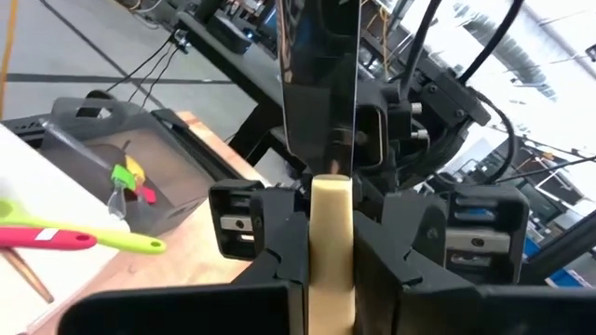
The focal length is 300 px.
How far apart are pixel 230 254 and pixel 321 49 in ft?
0.541

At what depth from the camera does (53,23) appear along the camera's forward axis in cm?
239.7

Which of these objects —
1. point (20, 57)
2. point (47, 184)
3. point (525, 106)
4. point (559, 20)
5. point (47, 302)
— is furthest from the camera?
point (525, 106)

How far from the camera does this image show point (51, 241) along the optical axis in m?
0.229

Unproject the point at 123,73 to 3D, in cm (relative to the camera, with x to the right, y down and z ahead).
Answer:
(-150.3, -83.0, 253.9)

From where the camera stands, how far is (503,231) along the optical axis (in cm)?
15.9

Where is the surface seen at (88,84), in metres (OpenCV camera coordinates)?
(-1.505, -0.616, 2.124)

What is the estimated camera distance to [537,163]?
4058mm

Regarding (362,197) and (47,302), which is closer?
(362,197)

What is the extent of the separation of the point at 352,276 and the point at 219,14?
39.53 inches

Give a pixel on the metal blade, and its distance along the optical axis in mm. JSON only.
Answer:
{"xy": [317, 85], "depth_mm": 98}

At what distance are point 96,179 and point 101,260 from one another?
151mm

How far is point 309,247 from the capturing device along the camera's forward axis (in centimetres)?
8.6

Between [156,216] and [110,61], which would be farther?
[110,61]

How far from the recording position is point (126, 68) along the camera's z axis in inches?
102.29

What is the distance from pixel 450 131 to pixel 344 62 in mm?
164

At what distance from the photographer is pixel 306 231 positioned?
0.089m

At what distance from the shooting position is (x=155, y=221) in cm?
35.7
